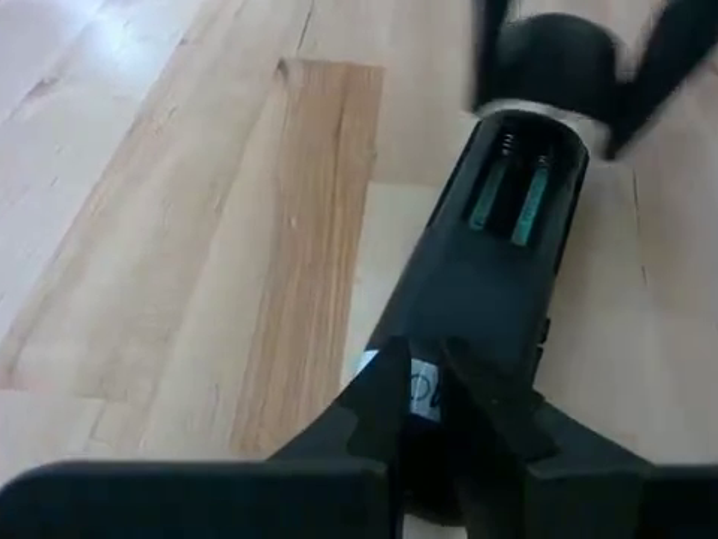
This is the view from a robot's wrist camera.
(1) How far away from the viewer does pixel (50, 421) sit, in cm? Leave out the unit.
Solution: 12.2
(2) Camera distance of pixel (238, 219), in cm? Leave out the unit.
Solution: 15.9
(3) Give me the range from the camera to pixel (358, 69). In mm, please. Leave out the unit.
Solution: 207
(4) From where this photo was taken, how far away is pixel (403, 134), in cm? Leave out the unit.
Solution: 18.4
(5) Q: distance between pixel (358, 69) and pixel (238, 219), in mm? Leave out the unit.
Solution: 92
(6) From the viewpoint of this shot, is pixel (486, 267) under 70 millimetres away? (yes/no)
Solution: no
